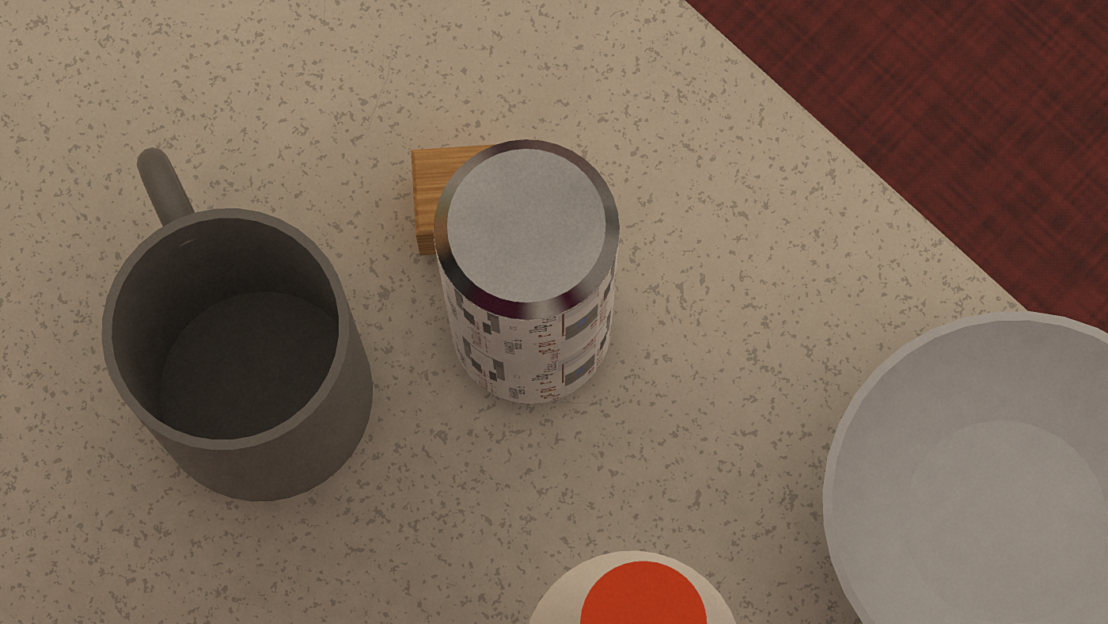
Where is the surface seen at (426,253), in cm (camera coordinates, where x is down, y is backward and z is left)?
(-1.9, -86.5, 4.3)

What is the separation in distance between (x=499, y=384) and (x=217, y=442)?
0.112 meters

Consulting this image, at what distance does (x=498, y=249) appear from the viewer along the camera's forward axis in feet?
2.394

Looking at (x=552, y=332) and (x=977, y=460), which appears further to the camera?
(x=977, y=460)

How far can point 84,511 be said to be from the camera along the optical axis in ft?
2.783

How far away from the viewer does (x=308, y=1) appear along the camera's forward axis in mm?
888

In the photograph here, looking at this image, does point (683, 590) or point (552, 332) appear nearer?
point (683, 590)

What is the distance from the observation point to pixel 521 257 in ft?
2.392

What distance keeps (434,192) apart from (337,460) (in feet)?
0.305

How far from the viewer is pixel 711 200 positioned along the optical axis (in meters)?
0.872

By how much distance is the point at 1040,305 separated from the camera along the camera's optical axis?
156.0 cm

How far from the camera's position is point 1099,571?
33.02 inches

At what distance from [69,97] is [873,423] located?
0.962 ft

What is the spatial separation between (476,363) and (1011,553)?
0.186 metres

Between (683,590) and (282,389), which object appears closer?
(683,590)

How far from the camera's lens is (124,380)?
30.08 inches

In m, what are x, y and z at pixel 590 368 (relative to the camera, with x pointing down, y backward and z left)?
(0.018, -0.836, -0.012)
